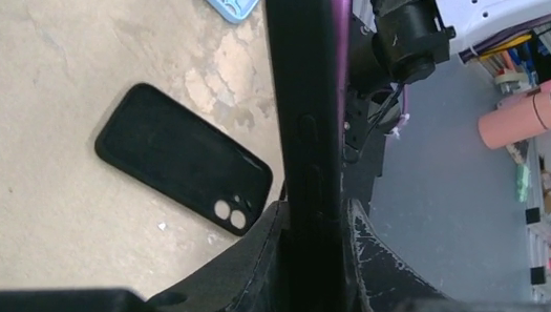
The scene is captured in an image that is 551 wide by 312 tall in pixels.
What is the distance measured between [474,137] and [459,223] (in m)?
0.189

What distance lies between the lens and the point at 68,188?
0.339 metres

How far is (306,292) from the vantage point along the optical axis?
10.8 centimetres

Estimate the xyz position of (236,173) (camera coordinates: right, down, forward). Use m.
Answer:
(-0.034, 0.016, 0.423)

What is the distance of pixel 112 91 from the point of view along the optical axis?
1.243 feet

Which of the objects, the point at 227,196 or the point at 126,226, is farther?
the point at 227,196

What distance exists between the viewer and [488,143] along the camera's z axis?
75.3cm

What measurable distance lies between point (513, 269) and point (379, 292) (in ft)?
2.421

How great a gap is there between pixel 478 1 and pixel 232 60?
0.850ft

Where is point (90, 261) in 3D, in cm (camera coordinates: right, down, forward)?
(-12.5, 7.1, 33.4)

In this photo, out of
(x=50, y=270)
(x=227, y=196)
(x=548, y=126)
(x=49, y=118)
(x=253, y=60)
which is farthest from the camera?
(x=548, y=126)

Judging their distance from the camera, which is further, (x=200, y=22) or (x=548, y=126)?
(x=548, y=126)

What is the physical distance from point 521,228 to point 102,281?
0.693 meters

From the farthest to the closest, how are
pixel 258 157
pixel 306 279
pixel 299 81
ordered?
pixel 258 157, pixel 306 279, pixel 299 81

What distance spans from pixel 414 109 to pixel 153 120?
400 millimetres

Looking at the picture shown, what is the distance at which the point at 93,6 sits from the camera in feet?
1.279

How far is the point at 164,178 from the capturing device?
1.245ft

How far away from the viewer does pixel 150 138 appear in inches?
15.05

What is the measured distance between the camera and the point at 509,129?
718mm

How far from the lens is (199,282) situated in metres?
0.086

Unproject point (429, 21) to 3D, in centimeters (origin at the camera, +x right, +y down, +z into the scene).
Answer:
(16.1, -14.0, 44.7)

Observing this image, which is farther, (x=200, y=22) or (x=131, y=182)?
(x=200, y=22)

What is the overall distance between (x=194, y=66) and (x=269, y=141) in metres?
0.102
